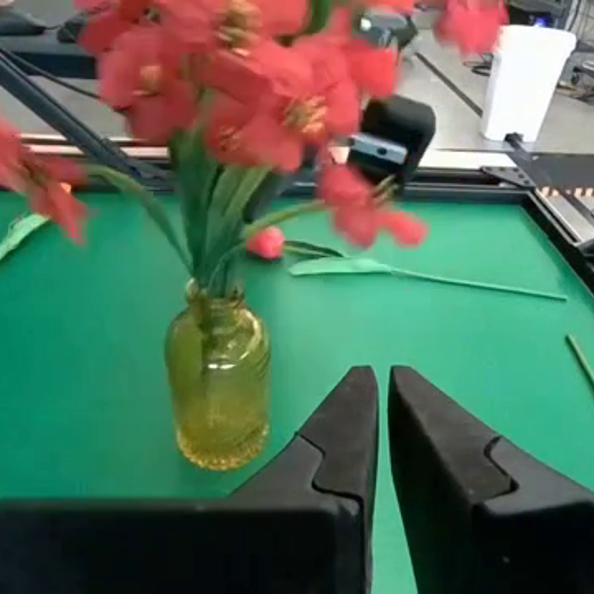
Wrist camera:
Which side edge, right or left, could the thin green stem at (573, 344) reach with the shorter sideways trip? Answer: right
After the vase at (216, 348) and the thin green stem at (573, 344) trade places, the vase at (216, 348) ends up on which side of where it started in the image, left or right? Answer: right
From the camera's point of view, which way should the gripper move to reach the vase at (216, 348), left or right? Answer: left
